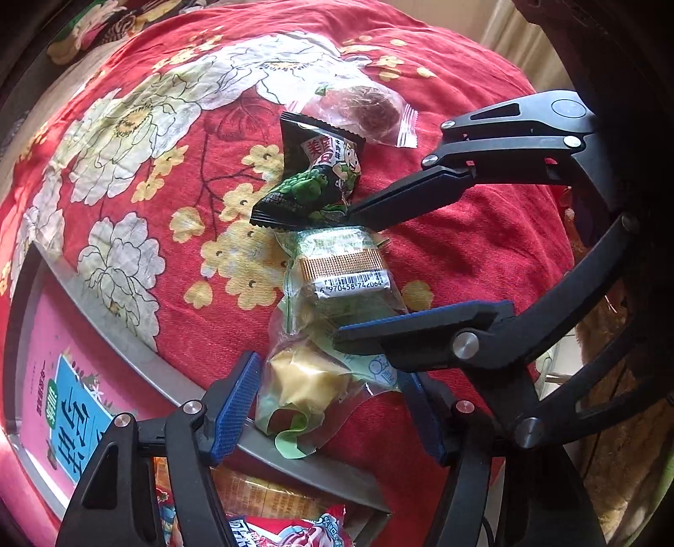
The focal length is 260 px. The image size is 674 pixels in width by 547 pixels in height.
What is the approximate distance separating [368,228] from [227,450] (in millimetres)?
107

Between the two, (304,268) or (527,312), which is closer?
(527,312)

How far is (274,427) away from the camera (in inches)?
3.98

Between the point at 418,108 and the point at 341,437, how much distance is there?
0.210 metres

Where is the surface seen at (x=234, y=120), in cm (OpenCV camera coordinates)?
(-6.2, -10.6, 13.1)

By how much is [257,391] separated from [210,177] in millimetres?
115

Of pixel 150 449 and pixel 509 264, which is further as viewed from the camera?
pixel 509 264

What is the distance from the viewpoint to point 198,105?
13.6 centimetres

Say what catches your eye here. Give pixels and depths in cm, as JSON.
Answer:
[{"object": "brown ball", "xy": [371, 112], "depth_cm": 12.4}, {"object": "yellow cake", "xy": [305, 378], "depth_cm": 9.5}]

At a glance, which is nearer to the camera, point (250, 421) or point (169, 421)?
point (169, 421)

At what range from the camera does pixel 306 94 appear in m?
0.141

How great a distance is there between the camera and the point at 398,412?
111 mm

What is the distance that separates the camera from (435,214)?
5.03 inches

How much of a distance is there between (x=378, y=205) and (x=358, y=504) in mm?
130

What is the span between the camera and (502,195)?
0.422 ft

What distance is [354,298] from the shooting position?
0.331 ft

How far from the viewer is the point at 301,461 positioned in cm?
9.5

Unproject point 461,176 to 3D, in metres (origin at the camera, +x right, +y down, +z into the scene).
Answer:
(0.050, -0.043, 0.085)
